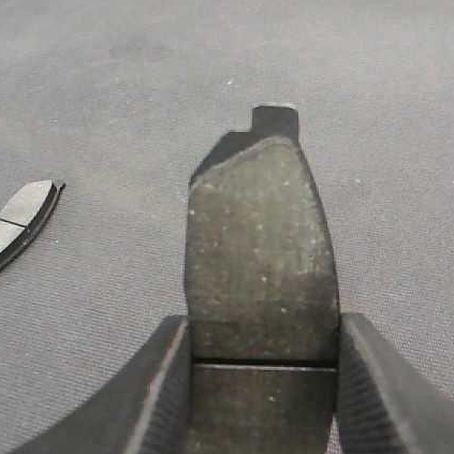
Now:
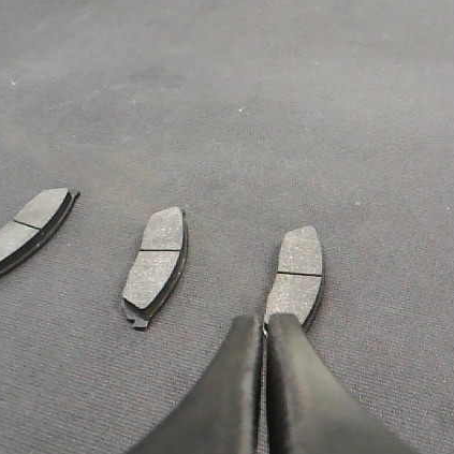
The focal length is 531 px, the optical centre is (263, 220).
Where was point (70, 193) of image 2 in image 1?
[55, 185]
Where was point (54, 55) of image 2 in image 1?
[30, 31]
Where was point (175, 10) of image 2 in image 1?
out of view
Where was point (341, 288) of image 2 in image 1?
[344, 275]
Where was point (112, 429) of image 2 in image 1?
hidden
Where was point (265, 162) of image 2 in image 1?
hidden
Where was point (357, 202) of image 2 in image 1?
[357, 179]
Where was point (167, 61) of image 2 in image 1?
[150, 31]
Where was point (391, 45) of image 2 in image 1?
[387, 1]
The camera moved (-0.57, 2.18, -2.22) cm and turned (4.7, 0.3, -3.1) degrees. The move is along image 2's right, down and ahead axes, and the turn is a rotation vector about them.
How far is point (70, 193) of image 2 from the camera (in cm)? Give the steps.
Same point in image 1: (55, 185)
Lens distortion: small
With the camera's turn undone = (55, 185) rotated by (-4.7, -0.3, 3.1) degrees = (53, 217)
Parallax in y = 217 − 193 = 24 px
Pixels from centre = 217 − 220 = -3 px
Depth = (focal length × move down − pixels from centre × move ahead) / parallax = (531 × 2.18 − (-3) × (-2.22)) / 24 = (1157.58 − 6.66) / 24 = 1150.92 / 24 = 48.0 cm
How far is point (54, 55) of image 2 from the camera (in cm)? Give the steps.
Same point in image 1: (30, 31)
Lens distortion: small
With the camera's turn undone = (30, 31) rotated by (-4.7, -0.3, 3.1) degrees = (42, 66)
Parallax in x = 42 − 54 = -12 px
Pixels from centre = 42 − 263 = -221 px
Depth = (focal length × move right − pixels from centre × move ahead) / parallax = (531 × (-0.57) − (-221) × (-2.22)) / (-12) = (-302.67 − 490.62) / (-12) = -793.29 / (-12) = 66.1 cm
